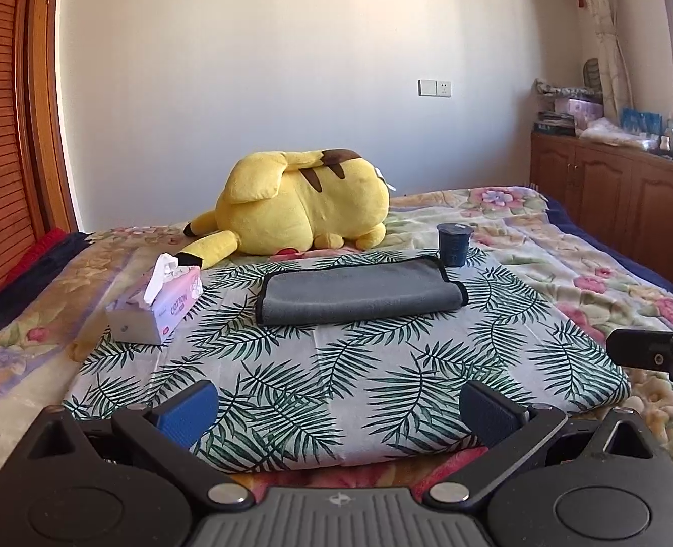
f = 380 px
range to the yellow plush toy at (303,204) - 0.772 meters
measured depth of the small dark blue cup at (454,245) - 0.623 meters
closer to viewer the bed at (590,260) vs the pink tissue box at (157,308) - The pink tissue box
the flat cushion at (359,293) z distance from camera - 0.527 meters
